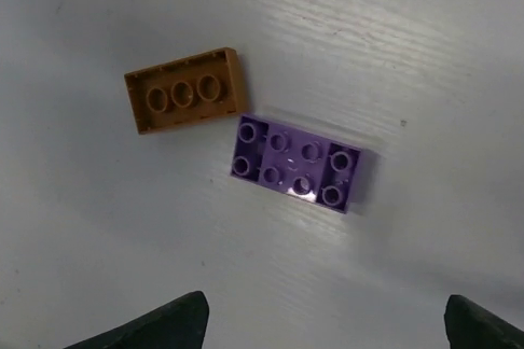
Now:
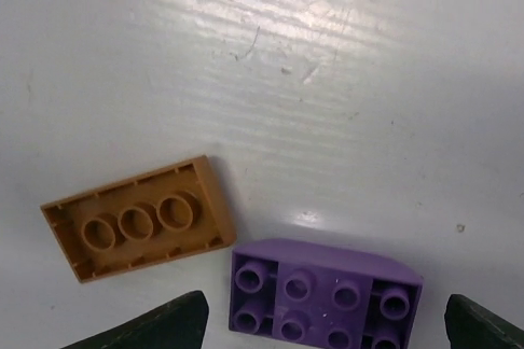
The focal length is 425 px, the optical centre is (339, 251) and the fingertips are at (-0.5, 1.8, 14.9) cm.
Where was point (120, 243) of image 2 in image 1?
[169, 107]
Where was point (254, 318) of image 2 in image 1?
[247, 163]
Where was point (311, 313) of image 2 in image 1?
[284, 162]
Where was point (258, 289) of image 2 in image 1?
[252, 140]
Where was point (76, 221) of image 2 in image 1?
[144, 87]
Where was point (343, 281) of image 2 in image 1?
[310, 140]
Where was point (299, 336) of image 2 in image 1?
[274, 180]
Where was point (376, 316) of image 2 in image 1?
[329, 170]
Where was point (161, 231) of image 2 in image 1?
[197, 100]
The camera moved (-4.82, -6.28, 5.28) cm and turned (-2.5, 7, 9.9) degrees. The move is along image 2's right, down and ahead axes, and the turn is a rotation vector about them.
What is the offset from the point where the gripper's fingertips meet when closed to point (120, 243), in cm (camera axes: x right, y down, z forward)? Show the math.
In image 1: (169, 107)
Lens distortion: small
Without the rotation = (169, 107) rotated by (2.5, -7, -9.9) degrees = (76, 115)
Disparity in y = 115 − 243 = -128 px
Pixels from centre = 115 − 251 = -136 px
Depth = (focal length × move down − pixels from centre × move ahead) ÷ disparity = (425 × (-6.28) − (-136) × 5.28) ÷ (-128) = (-2669 − (-718.08)) ÷ (-128) = -1950.92 ÷ (-128) = 15.2 cm
Right of the camera = (x − centre x) × depth ÷ focal length = (120 − 339) × 15.2 ÷ 425 = -7.8 cm
Down from the camera = (y − centre y) × depth ÷ focal length = (243 − 251) × 15.2 ÷ 425 = -0.3 cm
Offset = (right, down, depth) − fingertips = (-7.8, -0.3, 15.2) − (-0.5, 1.8, 14.9) = (-7.3, -2.1, 0.3) cm
Between the fingers? no
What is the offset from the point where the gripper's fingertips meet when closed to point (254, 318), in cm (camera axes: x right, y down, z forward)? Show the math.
In image 1: (247, 163)
Lens distortion: small
Without the rotation = (247, 163) rotated by (2.5, -7, -9.9) degrees = (174, 162)
Disparity in y = 162 − 318 = -156 px
Pixels from centre = 162 − 251 = -89 px
Depth = (focal length × move down − pixels from centre × move ahead) ÷ disparity = (425 × (-6.28) − (-89) × 5.28) ÷ (-156) = (-2669 − (-469.92)) ÷ (-156) = -2199.08 ÷ (-156) = 14.1 cm
Right of the camera = (x − centre x) × depth ÷ focal length = (254 − 339) × 14.1 ÷ 425 = -2.8 cm
Down from the camera = (y − centre y) × depth ÷ focal length = (318 − 251) × 14.1 ÷ 425 = 2.2 cm
Offset = (right, down, depth) − fingertips = (-2.8, 2.2, 14.1) − (-0.5, 1.8, 14.9) = (-2.3, 0.4, -0.8) cm
Between the fingers? maybe
